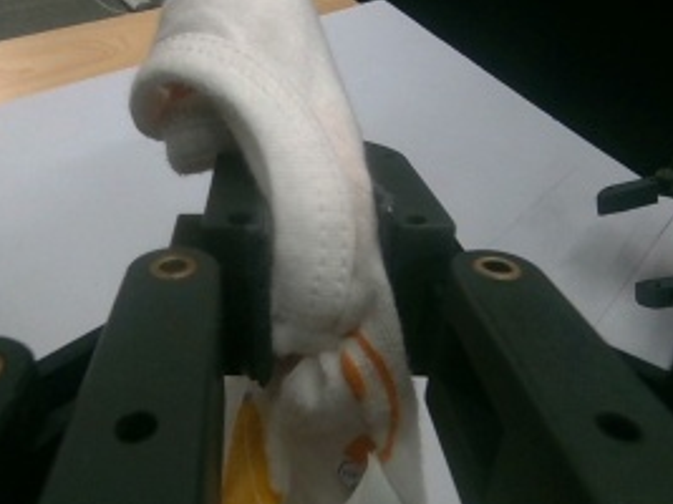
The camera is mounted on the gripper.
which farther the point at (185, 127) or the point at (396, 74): the point at (396, 74)
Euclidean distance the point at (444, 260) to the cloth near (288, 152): 0.031 meters
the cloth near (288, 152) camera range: 0.091 meters
